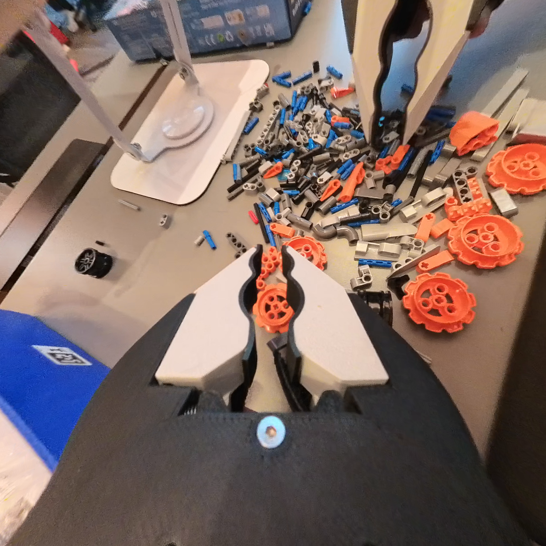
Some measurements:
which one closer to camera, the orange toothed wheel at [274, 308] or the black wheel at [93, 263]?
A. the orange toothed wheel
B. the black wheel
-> A
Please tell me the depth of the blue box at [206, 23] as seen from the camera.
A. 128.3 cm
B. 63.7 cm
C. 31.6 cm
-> C
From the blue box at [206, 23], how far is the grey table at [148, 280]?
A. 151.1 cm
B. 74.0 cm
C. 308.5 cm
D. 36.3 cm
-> D
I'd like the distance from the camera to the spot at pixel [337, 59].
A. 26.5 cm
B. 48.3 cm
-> A
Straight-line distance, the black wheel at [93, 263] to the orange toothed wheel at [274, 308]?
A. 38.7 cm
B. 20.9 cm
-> B
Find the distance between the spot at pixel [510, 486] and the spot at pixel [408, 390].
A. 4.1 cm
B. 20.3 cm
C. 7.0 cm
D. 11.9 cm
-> D
